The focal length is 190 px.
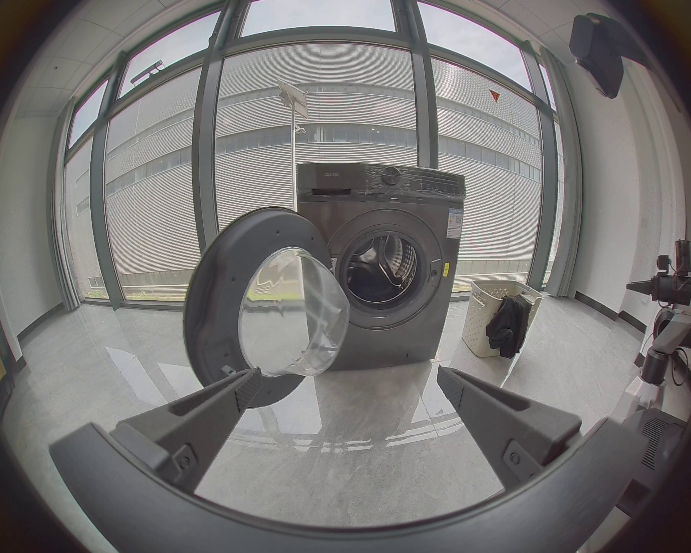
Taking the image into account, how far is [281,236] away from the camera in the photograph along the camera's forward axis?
1.178ft

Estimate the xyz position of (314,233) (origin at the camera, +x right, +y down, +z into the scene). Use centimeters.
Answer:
(-7.8, -10.9, 47.1)

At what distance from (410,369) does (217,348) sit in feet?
2.698

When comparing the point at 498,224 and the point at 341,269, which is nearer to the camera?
the point at 341,269

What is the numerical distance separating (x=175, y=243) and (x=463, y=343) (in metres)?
2.159

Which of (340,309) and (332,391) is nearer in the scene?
(340,309)

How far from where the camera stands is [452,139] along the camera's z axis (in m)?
1.046

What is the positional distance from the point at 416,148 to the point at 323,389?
1.527 meters

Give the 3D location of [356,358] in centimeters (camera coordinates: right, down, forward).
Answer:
(5.3, 36.0, 77.7)

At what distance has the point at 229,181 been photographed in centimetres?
107.7

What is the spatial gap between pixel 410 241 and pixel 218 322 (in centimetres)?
60.1

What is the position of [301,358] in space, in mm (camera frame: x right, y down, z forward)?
(-115, 219, 468)

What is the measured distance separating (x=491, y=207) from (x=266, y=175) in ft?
5.701

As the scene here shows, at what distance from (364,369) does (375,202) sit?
706mm

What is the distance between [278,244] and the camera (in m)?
0.353

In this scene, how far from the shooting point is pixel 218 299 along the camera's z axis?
0.245 meters

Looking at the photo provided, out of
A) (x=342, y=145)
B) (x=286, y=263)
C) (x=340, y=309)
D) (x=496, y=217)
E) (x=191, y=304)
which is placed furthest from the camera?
(x=496, y=217)

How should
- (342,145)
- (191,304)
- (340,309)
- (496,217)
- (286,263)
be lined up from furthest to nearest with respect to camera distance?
(496,217)
(342,145)
(340,309)
(286,263)
(191,304)

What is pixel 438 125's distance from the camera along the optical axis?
0.914 meters

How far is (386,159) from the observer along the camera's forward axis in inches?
43.59

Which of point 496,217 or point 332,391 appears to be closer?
point 332,391

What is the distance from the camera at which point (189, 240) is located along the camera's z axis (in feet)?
3.830

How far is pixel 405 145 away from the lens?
1.080m
